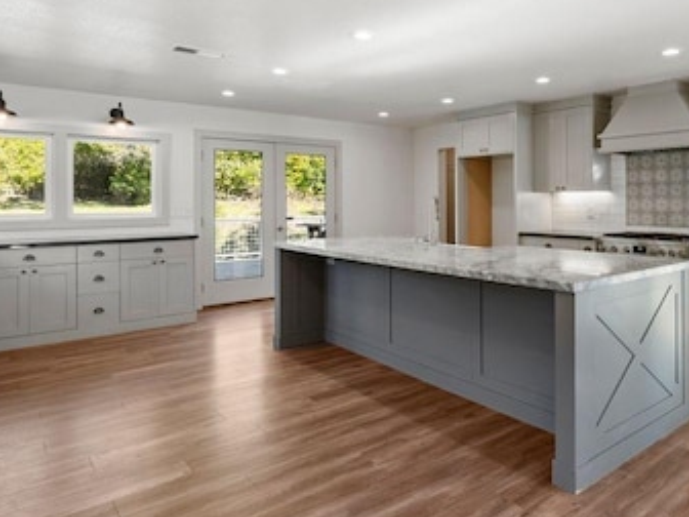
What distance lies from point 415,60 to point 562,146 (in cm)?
247

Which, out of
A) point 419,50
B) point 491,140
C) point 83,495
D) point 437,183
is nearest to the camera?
point 83,495

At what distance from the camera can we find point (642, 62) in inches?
161

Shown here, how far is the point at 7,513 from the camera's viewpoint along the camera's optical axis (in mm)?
2653

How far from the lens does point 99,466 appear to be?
3.02 meters

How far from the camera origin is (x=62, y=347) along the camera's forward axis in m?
5.43

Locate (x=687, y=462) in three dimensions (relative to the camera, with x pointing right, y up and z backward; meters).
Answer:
(1.68, -0.98, -2.67)

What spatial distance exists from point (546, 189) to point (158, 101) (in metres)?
4.46

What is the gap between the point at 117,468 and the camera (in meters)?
2.99

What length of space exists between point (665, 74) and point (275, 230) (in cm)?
482

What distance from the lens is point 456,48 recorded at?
389 centimetres

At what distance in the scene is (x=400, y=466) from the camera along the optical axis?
2822 millimetres

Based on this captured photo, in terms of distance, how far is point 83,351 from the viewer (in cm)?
525

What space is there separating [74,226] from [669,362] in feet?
18.3

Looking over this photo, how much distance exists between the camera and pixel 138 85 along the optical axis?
18.3 ft

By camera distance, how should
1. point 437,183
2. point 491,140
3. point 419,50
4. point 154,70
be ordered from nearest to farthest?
point 419,50 < point 154,70 < point 491,140 < point 437,183

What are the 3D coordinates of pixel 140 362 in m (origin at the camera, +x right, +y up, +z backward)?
(-1.57, -0.78, -4.84)

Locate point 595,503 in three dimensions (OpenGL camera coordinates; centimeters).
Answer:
(108, -103, -240)

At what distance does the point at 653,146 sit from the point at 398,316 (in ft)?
9.45

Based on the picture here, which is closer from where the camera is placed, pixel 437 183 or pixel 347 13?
pixel 347 13

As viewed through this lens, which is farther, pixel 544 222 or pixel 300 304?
pixel 544 222

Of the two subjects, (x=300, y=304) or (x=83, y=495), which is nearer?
(x=83, y=495)

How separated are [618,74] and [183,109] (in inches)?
185
